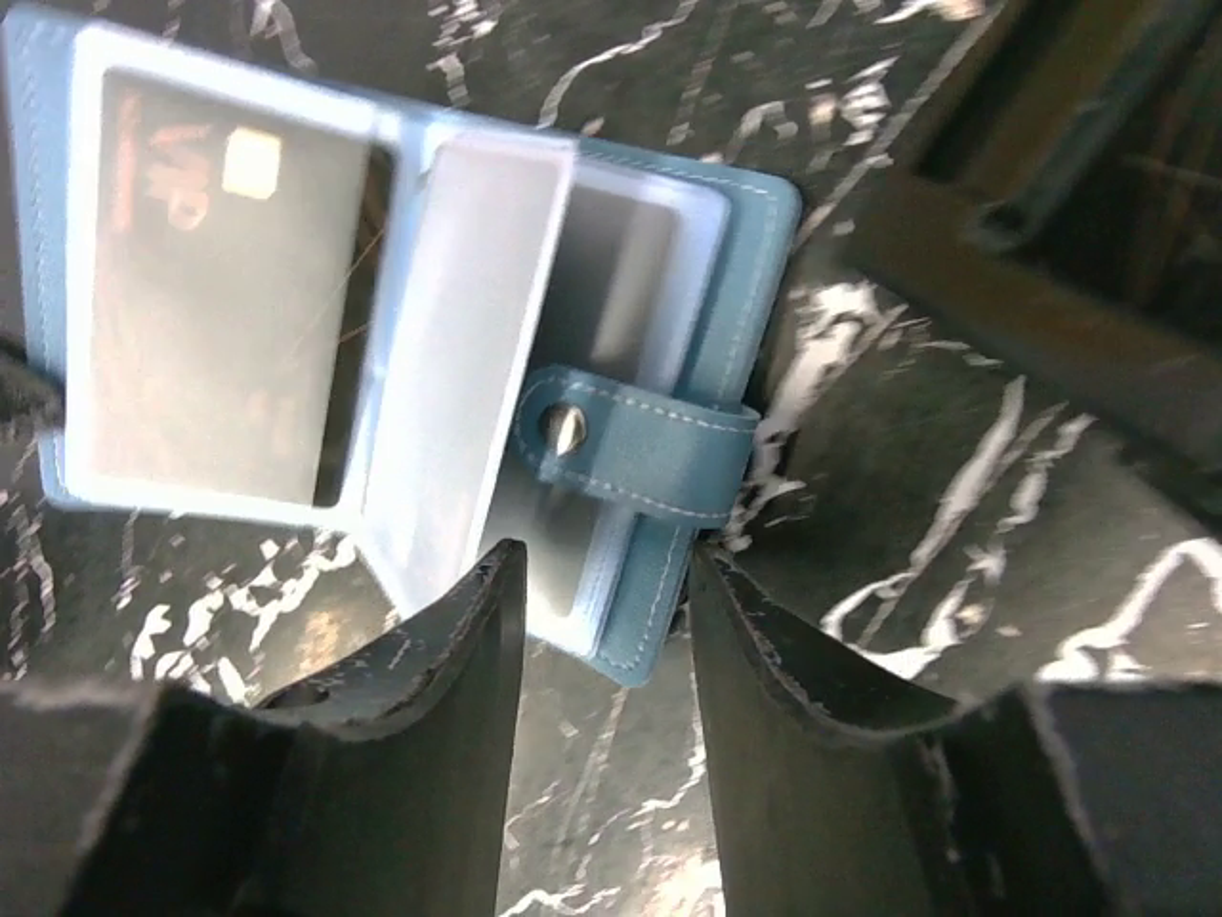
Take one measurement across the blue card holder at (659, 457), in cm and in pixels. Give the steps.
Real size: about 14.9 cm
Edge pixels: (22, 274), (750, 442)
Size in the image = sqrt((750 - 22)^2 + (442 - 274)^2) = 747 px
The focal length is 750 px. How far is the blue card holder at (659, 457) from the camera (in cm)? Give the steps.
Distance from the camera = focal length * real size / size in the image = 750 * 14.9 / 747 = 15.0 cm
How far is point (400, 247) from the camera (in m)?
0.157
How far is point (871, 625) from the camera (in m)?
0.147
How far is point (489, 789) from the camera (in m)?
0.108
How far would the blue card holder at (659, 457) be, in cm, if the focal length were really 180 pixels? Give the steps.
Distance from the camera = focal length * real size / size in the image = 180 * 14.9 / 747 = 3.6 cm
